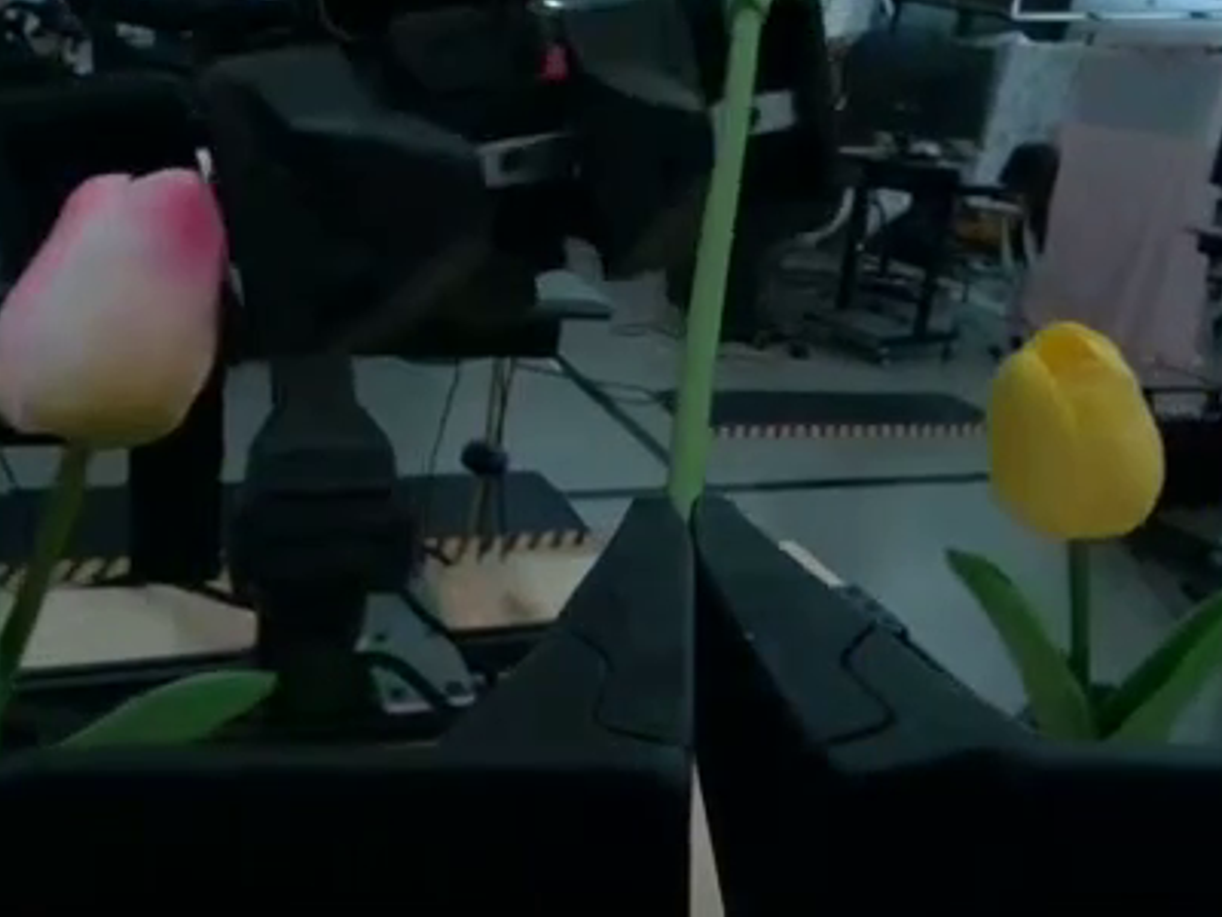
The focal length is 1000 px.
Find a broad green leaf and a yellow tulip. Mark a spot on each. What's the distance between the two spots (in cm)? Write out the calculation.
Broad green leaf: pixel (1199, 643), depth ≈ 23.3 cm
Yellow tulip: pixel (1076, 438), depth ≈ 20.8 cm
Offset across the image ≈ 6.5 cm
Depth offset = 23.3 - 20.8 = 2.5 cm
Distance = √(offset across the image² + depth offset²) = √(6.5² + 2.5²) = 7.0 cm
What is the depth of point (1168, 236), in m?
4.505
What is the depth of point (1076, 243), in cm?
487.3
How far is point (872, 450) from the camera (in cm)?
341.9
